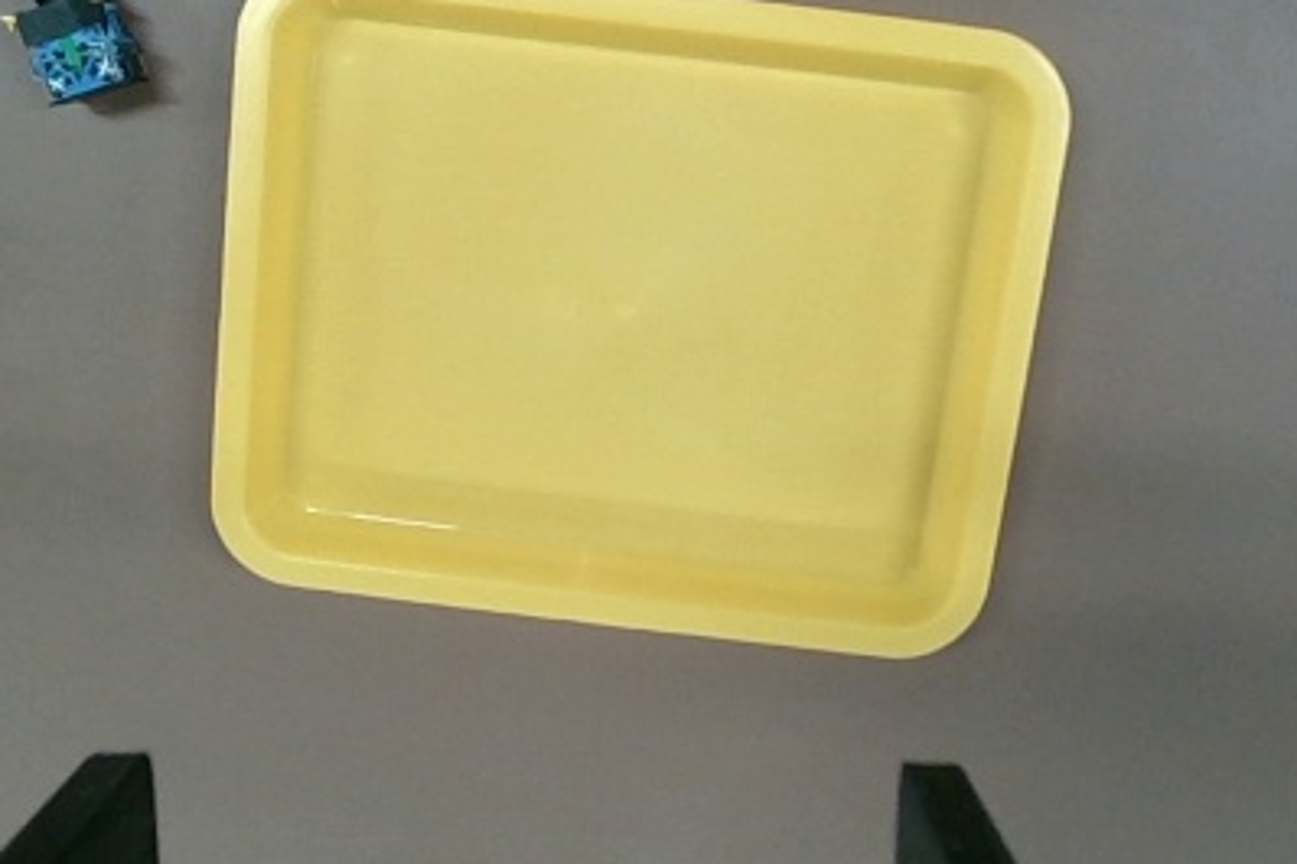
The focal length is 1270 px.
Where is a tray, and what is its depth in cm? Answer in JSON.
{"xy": [627, 321], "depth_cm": 54.8}
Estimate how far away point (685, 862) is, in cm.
59.4
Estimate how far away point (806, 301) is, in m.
0.544
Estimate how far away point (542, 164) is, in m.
0.536
